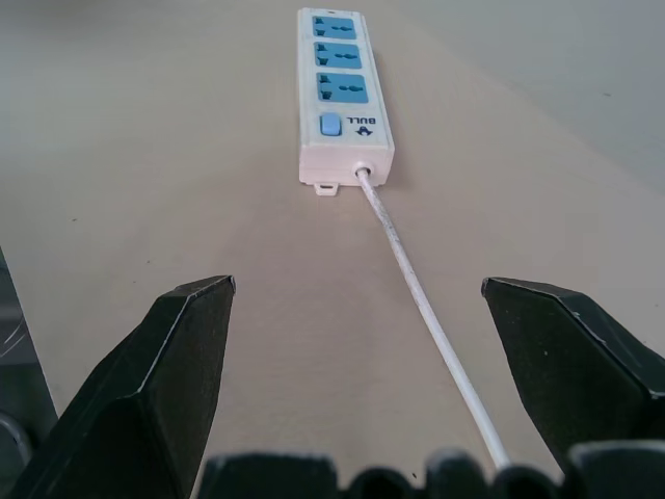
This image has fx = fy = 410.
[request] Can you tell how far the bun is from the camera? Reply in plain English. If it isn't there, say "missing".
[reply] missing
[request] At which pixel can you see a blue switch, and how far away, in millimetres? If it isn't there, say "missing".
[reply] (329, 126), 243 mm
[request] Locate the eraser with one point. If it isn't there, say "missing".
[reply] missing
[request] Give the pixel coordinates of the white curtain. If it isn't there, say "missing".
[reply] missing
